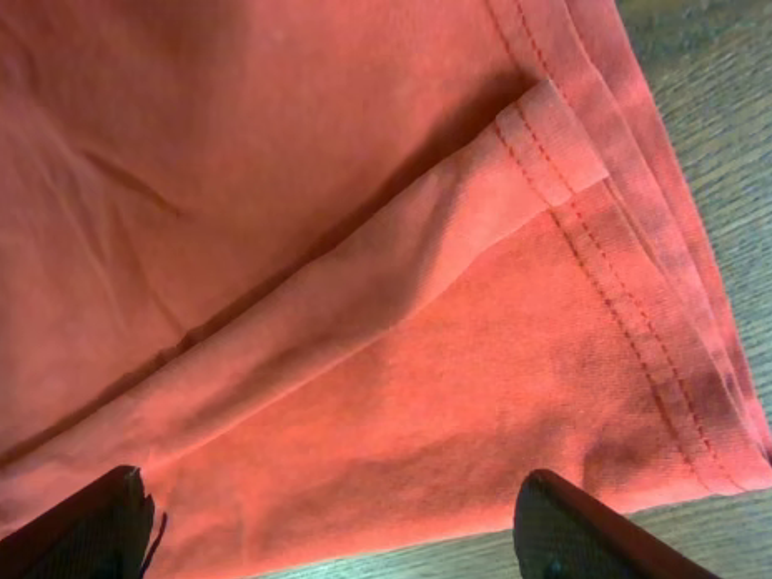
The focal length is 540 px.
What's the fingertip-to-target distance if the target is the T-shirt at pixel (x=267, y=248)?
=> roughly 96 millimetres
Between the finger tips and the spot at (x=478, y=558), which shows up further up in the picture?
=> the finger tips
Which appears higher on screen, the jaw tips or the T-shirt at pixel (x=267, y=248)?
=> the T-shirt at pixel (x=267, y=248)
